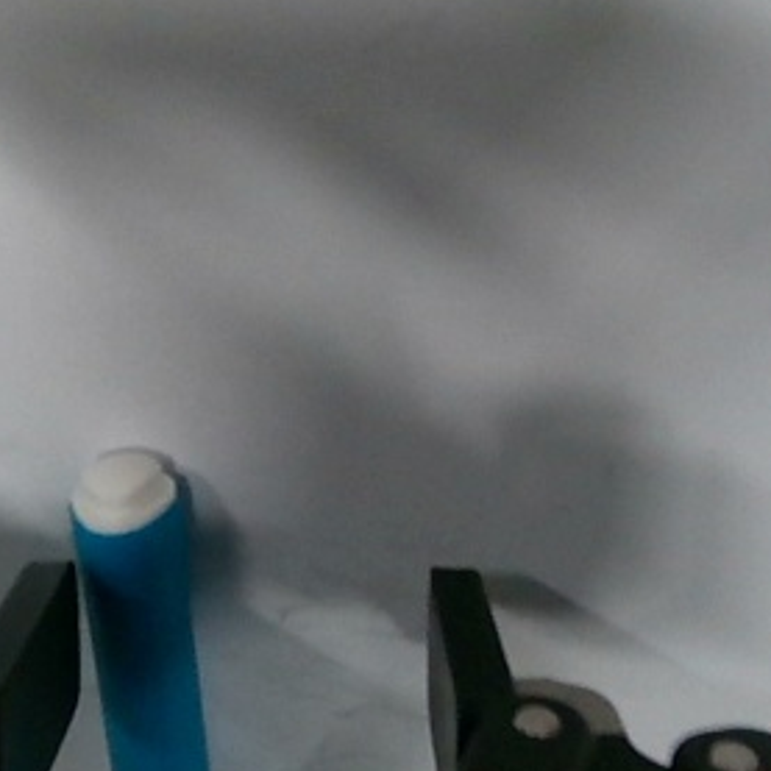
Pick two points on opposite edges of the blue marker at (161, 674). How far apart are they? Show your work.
Physical size ≈ 1.4 cm
Edges: (102, 680), (197, 672)
Size in the image = √((197 - 102)² + (680 - 672)²) = 95 px
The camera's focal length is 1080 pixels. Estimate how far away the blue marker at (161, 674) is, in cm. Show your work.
Distance = focal length · physical size / size in the image = 1080 · 1.4 / 95 = 15.9 cm
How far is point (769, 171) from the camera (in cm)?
14.2
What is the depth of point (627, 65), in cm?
13.9
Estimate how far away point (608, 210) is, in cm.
14.6
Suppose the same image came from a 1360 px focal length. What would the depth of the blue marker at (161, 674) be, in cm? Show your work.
Distance = focal length · physical size / size in the image = 1360 · 1.4 / 95 = 20.0 cm
